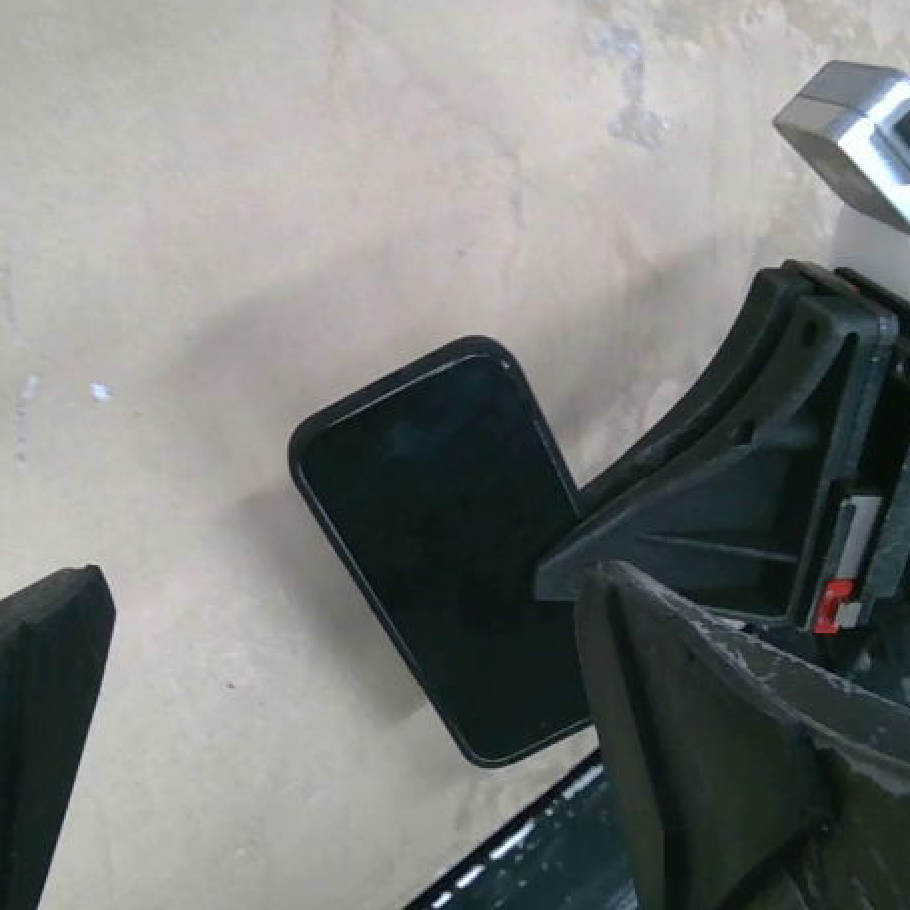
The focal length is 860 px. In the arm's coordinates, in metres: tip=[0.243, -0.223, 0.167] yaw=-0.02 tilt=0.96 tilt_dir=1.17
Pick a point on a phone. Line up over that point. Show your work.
Phone: pixel (429, 470)
Where the gripper would land: (139, 526)
Error right in the picture ≈ 0.069 m
Error up in the picture ≈ 0.018 m
Picture right, in the arm's axes = (cos(yaw), sin(yaw)) = (cos(-0.02), sin(-0.02)) = (1.000, -0.020)
Picture up, in the arm's axes = (-sin(yaw), cos(yaw)) = (0.020, 1.000)
Move = error right · picture right + error up · picture up = 0.069 · (1.000, -0.020) + 0.018 · (0.020, 1.000) = (0.069, 0.017) m
Goal = tip + move = (0.243, -0.223) + (0.069, 0.017) = (0.312, -0.206) m
Distance to move = √(0.069² + 0.017²) = 0.071 m
Lined up to begin with (within 0.02 m)? 0.071 ≥ 0.02, so no
